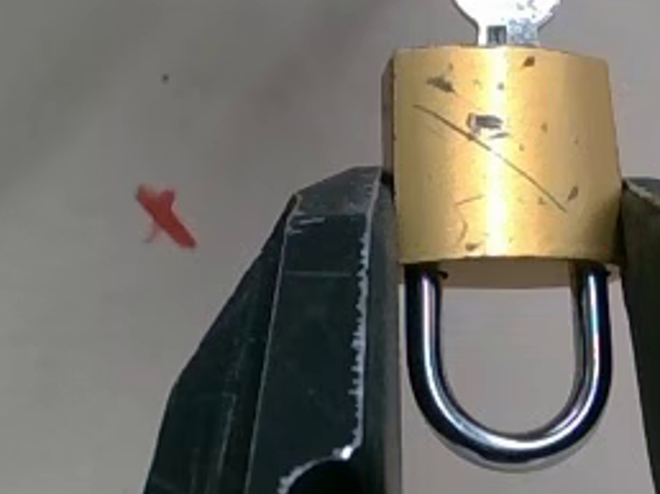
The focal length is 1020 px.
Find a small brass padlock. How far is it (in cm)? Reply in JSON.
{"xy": [500, 129], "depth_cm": 10.4}
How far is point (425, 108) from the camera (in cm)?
10.6
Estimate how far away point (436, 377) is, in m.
0.104
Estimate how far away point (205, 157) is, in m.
0.213
